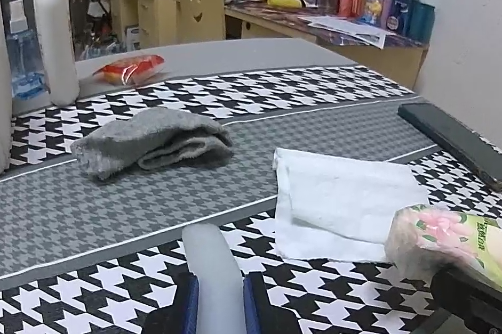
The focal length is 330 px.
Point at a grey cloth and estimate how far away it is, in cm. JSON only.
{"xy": [159, 137], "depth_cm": 23.3}
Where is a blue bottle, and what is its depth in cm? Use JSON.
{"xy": [23, 48], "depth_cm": 32.1}
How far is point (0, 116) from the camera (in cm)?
23.9
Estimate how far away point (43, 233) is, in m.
0.190
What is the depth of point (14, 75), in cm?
33.7
